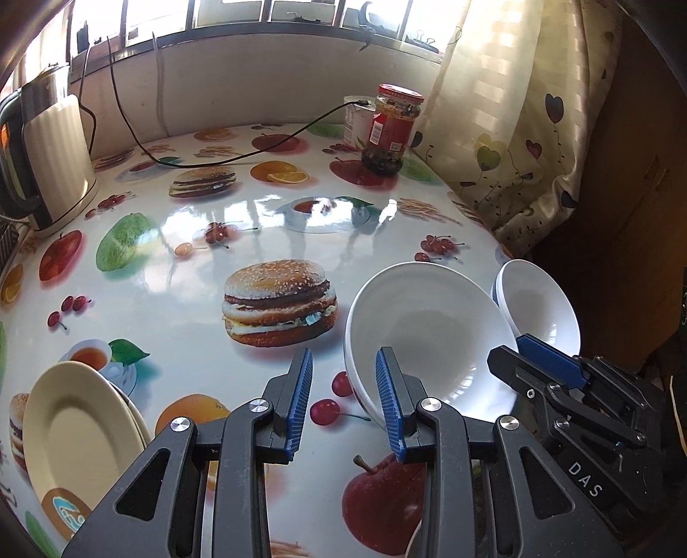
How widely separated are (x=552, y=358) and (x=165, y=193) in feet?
1.397

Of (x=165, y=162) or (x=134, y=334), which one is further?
(x=165, y=162)

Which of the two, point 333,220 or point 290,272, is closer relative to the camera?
point 290,272

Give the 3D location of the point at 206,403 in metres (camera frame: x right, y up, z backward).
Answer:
(-0.093, -0.079, -0.151)

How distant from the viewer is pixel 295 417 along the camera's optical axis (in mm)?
76

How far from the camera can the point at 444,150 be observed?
0.458m

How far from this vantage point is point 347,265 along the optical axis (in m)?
0.248

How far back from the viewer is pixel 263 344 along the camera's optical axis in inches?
7.35

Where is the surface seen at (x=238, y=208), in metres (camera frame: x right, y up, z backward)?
(-0.115, 0.089, -0.271)

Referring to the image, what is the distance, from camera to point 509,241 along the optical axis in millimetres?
479

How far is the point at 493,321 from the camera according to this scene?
0.153m

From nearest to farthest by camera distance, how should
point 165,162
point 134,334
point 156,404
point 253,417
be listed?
point 253,417 → point 156,404 → point 134,334 → point 165,162

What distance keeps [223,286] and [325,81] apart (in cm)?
46.0

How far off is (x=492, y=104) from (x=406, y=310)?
46.5 centimetres

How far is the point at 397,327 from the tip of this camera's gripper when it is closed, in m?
0.042

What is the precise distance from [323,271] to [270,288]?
5.2 cm

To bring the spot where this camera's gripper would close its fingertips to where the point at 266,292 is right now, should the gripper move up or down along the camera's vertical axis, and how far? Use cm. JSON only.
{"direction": "up", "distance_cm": 3.1}

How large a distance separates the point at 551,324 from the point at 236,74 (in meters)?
0.610

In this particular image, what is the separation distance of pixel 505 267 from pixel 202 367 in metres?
0.255

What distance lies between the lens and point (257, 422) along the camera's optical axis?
0.071 metres

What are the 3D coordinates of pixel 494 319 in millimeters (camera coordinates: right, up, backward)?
(102, -21, -153)

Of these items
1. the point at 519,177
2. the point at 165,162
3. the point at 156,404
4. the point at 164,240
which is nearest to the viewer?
the point at 156,404

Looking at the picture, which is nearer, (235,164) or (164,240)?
(164,240)

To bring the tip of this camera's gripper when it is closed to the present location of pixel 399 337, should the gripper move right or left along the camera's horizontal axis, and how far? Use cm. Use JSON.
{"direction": "right", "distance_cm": 3.5}

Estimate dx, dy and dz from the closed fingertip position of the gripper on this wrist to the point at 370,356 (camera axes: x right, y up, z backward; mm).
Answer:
(15, -1, -4)

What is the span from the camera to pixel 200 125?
0.395 meters

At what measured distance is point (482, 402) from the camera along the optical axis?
0.436 ft
